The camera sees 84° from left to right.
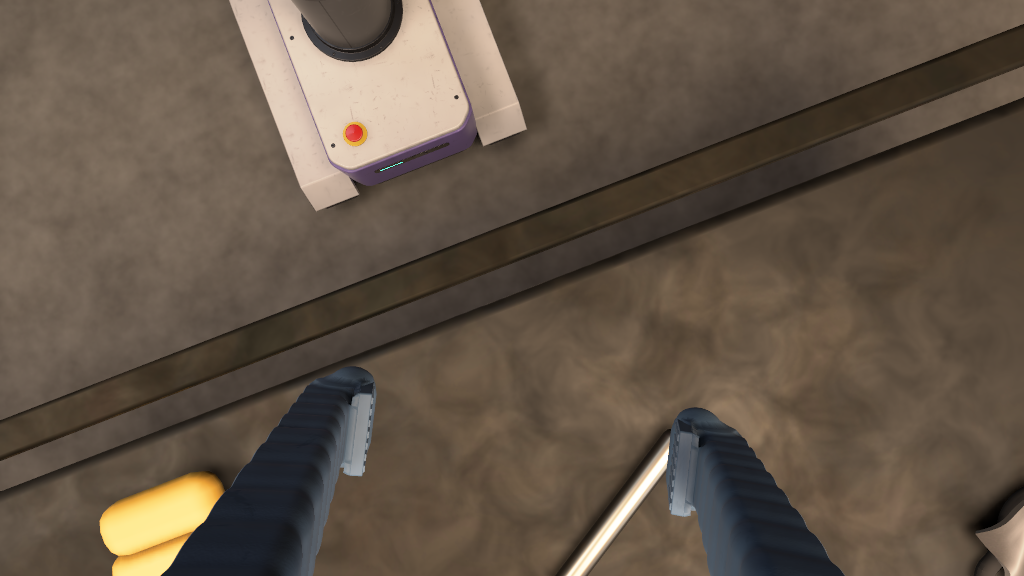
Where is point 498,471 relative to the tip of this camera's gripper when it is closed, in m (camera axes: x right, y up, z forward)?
(-0.017, -0.096, 0.239)

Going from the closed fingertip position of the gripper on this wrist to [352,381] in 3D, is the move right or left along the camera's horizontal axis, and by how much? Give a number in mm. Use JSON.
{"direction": "left", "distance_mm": 82}

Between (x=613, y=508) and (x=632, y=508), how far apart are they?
0.02 metres

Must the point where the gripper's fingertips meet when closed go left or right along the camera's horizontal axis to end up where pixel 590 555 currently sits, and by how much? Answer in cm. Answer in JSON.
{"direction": "right", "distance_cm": 6.6}

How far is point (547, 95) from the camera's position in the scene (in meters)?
1.34

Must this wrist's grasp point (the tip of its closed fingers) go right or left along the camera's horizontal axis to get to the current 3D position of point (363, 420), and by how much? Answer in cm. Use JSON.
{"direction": "left", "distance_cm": 7.1}

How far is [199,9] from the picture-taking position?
4.444 feet

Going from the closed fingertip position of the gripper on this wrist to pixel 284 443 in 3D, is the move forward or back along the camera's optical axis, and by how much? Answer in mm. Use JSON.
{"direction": "back", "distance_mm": 114}

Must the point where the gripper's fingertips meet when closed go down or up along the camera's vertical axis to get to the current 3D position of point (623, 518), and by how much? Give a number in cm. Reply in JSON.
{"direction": "down", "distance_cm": 13.1}

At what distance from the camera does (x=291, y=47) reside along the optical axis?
1110 millimetres

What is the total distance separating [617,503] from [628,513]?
12 millimetres

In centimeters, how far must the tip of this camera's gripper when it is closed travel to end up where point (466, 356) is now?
24.5

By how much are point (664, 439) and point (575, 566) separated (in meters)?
0.14

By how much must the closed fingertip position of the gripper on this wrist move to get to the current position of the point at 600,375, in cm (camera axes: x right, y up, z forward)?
(7.8, -0.6, 23.8)

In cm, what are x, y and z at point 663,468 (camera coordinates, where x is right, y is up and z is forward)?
(13.5, -16.1, 50.9)

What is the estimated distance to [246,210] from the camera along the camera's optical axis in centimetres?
135.0

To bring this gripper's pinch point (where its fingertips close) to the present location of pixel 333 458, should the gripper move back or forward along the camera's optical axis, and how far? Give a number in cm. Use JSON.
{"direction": "back", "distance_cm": 10.5}

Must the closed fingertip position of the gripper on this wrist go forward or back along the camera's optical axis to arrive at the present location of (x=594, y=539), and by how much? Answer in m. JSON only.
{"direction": "forward", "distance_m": 0.217}

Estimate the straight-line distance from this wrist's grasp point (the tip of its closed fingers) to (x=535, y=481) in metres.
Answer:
0.26

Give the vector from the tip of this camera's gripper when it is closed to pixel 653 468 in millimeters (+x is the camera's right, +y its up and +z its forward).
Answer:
(122, -86, 216)
